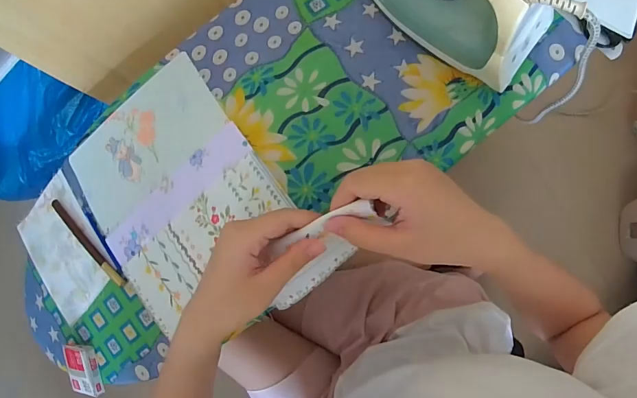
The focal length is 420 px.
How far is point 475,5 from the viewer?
13.11 inches

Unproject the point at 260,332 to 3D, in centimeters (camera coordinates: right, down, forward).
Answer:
(-8.5, 18.0, 55.3)

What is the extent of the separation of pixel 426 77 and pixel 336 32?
10.9 cm

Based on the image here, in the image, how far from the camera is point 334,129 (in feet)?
1.38

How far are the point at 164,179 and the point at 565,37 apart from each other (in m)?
0.46

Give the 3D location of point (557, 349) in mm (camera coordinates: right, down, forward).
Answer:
(230, 164, 364)

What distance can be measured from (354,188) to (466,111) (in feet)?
0.59

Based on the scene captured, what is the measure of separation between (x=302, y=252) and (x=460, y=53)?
0.24 meters

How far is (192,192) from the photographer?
0.43m

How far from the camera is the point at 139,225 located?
0.44 m

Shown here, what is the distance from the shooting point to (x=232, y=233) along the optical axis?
0.30 meters

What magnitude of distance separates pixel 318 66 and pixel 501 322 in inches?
15.27

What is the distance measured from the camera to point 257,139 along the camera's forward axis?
432 mm

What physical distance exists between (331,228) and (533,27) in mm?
267

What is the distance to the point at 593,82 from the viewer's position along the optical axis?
84.1cm

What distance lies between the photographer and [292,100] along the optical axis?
0.43m

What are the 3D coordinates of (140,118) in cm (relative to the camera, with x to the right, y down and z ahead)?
(-21.0, -8.2, 45.2)

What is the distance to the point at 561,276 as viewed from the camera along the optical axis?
327 millimetres
